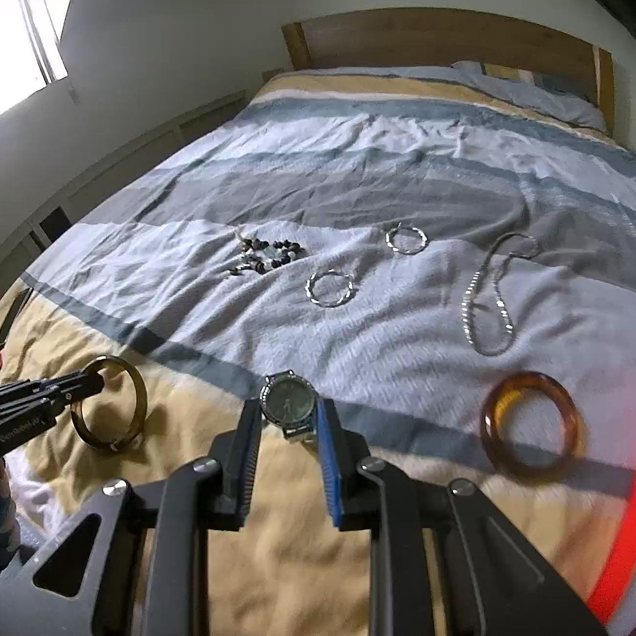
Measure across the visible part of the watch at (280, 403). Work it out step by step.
True span ≈ 2.3 cm
Edges: (260, 402), (315, 407)
Apparent span = √((315 - 260)² + (407 - 402)²) = 55 px
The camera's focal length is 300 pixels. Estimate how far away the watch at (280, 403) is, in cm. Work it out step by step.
Distance = focal length × true span / apparent span = 300 × 2.3 / 55 = 12.5 cm
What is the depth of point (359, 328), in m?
0.21
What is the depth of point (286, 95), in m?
0.98
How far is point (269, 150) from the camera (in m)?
0.55
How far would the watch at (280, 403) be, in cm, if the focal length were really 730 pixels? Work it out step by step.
Distance = focal length × true span / apparent span = 730 × 2.3 / 55 = 30.5 cm
